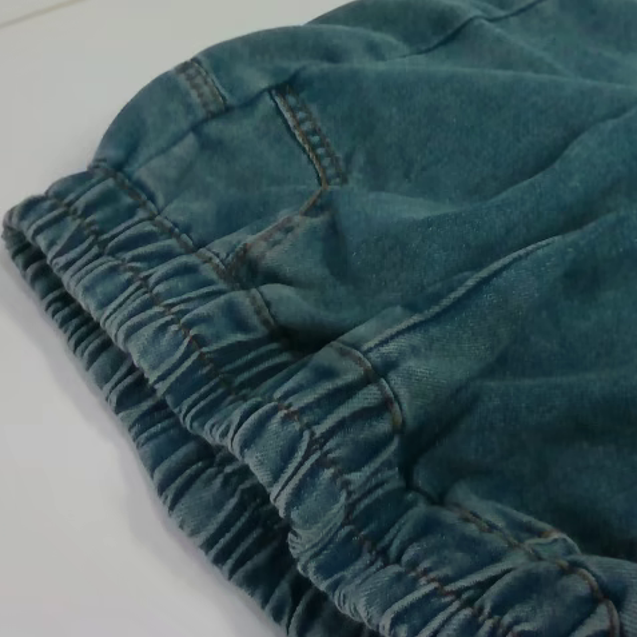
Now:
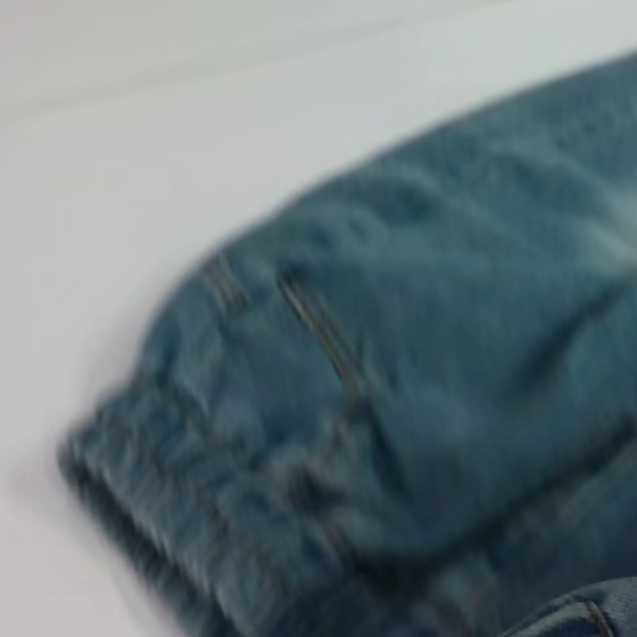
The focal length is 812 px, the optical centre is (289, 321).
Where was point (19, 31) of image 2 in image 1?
out of view
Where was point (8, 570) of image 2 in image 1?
[28, 495]
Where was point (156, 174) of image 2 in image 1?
[163, 52]
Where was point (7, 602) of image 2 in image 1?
[29, 531]
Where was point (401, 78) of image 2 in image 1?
out of view
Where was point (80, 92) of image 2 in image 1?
out of view
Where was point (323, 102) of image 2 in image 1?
out of view
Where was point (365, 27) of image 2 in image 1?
out of view
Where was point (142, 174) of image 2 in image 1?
[146, 53]
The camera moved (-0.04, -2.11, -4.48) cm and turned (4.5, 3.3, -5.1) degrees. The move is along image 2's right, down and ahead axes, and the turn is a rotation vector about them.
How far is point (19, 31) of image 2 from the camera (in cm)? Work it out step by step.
Match in image 1: out of view, so can't triangulate
Estimated depth ≈ 48.1 cm
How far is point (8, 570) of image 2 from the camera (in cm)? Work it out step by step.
Match in image 1: (28, 495)
Lens distortion: small
Without the rotation = (28, 495) rotated by (-4.5, -3.3, 5.1) degrees = (-48, 540)
Disparity in x = -48 - 8 = -56 px
Pixels from centre = -48 - 289 = -337 px
Depth = (focal length * move right - pixels from centre * move ahead) / disparity = (812 * (-0.04) - (-337) * (-4.48)) / (-56) = (-32.48 - 1509.76) / (-56) = -1542.24 / (-56) = 27.5 cm
